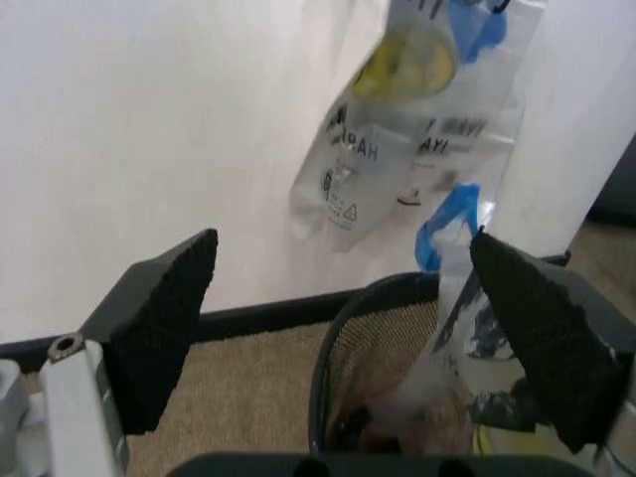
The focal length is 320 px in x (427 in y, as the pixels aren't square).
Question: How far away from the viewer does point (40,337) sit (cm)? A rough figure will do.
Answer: 46 cm

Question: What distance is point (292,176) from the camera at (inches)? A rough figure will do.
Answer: 17 in

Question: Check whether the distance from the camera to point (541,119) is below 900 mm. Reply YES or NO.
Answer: YES

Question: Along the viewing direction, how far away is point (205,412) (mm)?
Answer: 473 mm

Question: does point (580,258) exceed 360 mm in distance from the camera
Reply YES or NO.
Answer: YES

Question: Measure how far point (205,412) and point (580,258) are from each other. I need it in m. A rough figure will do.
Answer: 0.89 m

